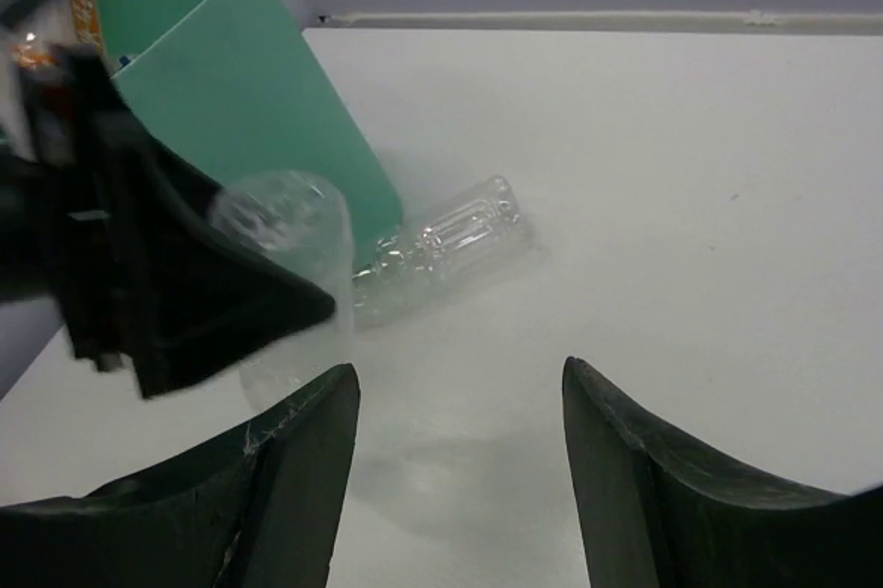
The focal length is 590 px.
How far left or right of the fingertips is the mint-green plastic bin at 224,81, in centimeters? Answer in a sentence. The left/right gap between the gripper fingers and the mint-green plastic bin at 224,81 measures 15.4 centimeters left.
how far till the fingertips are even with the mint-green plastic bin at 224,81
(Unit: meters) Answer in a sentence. The forward offset of the mint-green plastic bin at 224,81 from the gripper's fingertips along the gripper's axis is 0.259 meters.
